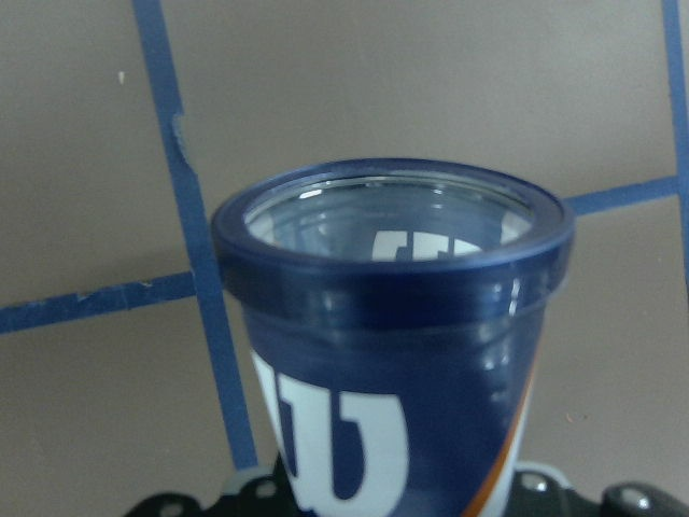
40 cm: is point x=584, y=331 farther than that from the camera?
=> no
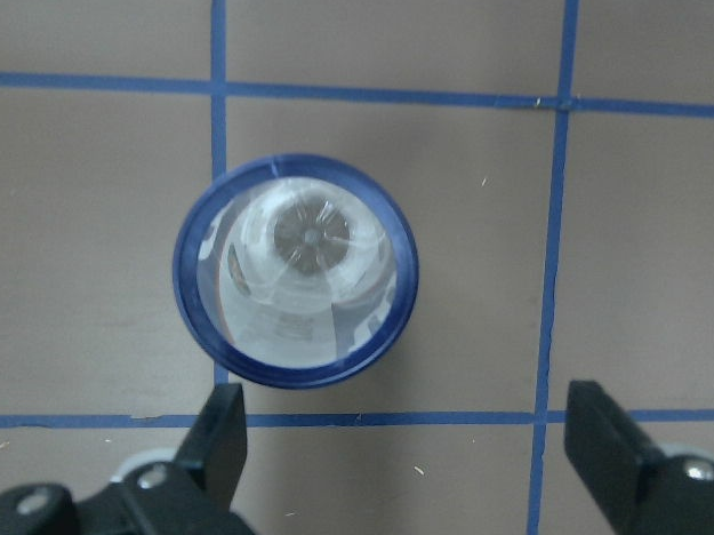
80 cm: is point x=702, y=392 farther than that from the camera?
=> no
